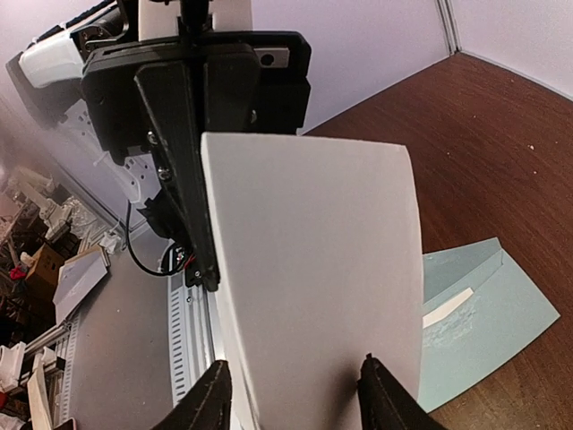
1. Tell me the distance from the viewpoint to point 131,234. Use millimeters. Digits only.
729
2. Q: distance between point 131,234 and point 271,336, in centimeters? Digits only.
77.3
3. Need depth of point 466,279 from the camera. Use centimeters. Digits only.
30.3
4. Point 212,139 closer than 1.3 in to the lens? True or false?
false
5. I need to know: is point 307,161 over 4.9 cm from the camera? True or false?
true
